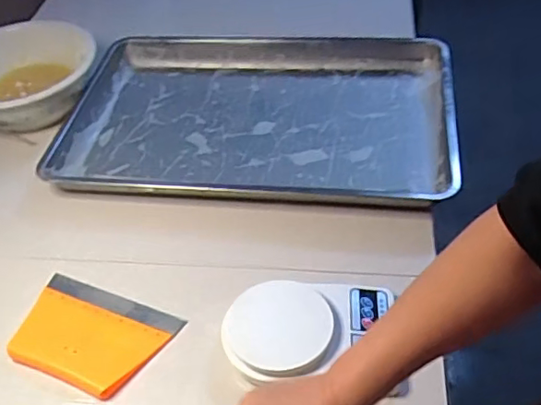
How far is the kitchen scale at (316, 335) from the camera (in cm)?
64.5
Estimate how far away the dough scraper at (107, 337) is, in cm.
68.0
